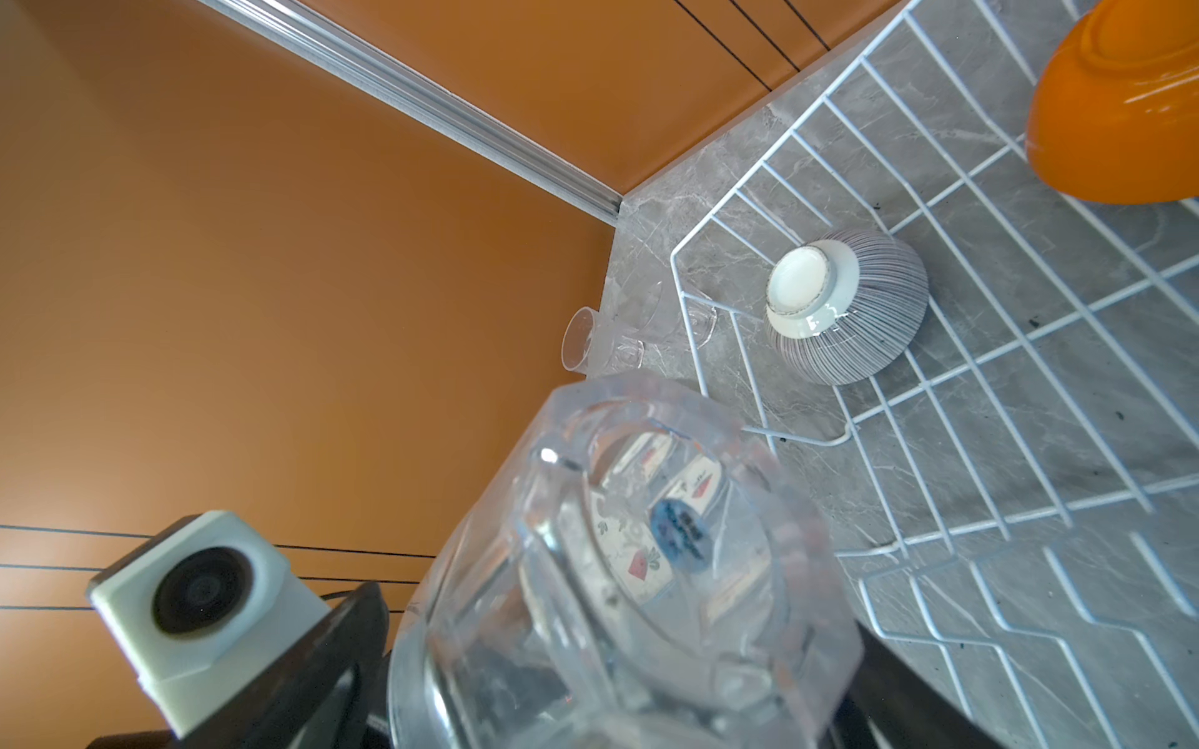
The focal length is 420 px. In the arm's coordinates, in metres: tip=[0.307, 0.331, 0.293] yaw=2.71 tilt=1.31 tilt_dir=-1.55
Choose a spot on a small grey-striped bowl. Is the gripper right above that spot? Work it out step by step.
Small grey-striped bowl: pixel (843, 304)
Going straight down, the gripper lands at: (1033, 631)
Offset right in the picture ~ 0.003 m
Offset up in the picture ~ 0.172 m
Picture right, in the arm's axes = (cos(yaw), sin(yaw)) = (cos(2.71), sin(2.71)) = (-0.908, 0.418)
Picture up, in the arm's axes = (-sin(yaw), cos(yaw)) = (-0.418, -0.908)
Move = offset right * picture right + offset up * picture up = 0.003 * (-0.908, 0.418) + 0.172 * (-0.418, -0.908) = (-0.075, -0.155) m
Goal = tip + move = (0.307, 0.331) + (-0.075, -0.155) = (0.232, 0.176) m
Length of the move = sqrt((-0.075)**2 + (-0.155)**2) = 0.172 m
Lined up (within 0.02 m)? 0.172 >= 0.02, so no
